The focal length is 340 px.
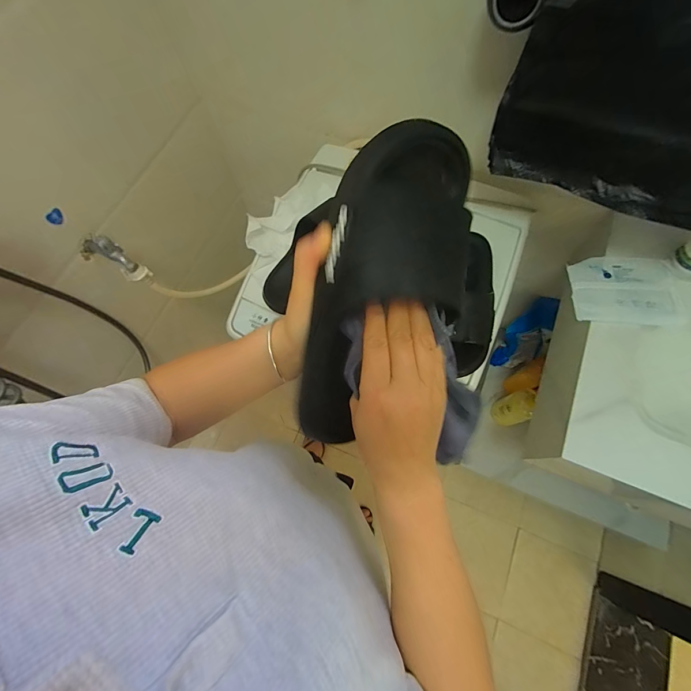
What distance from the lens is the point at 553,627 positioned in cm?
119.7

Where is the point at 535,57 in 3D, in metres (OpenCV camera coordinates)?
(0.230, -0.348, 0.414)

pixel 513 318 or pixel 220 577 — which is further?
pixel 513 318

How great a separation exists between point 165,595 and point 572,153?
0.640m

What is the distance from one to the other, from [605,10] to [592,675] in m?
1.724

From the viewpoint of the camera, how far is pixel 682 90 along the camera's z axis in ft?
1.207

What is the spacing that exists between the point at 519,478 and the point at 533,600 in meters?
0.554

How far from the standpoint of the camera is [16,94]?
501mm

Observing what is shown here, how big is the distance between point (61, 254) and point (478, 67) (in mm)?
844

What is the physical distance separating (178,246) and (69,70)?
17.64 inches

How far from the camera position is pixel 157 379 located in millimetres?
367

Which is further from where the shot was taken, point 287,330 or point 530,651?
point 530,651

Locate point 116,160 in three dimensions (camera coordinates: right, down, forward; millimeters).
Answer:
(-461, -371, 689)

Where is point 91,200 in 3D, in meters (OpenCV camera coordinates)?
(-0.513, -0.294, 0.694)

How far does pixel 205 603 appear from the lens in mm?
188

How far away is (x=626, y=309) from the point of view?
589 mm

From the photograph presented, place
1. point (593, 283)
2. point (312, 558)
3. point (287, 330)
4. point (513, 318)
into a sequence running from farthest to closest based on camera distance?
point (513, 318)
point (593, 283)
point (287, 330)
point (312, 558)

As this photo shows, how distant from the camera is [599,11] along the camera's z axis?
0.345 m

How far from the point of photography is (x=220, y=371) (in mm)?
350

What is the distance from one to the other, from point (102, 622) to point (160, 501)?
0.059 m

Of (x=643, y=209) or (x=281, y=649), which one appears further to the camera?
(x=643, y=209)

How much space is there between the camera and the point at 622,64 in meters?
0.376

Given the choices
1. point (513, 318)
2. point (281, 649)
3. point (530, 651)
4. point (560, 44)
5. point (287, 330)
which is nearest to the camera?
point (281, 649)
